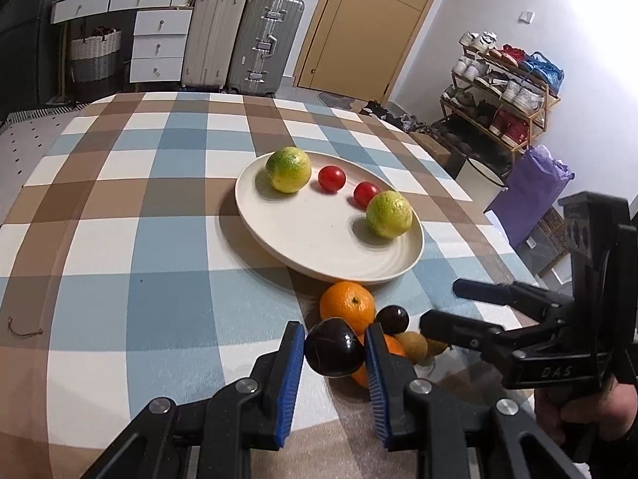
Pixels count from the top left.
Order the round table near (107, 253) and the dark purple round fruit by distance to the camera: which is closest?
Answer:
the dark purple round fruit
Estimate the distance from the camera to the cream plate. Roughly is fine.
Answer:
26cm
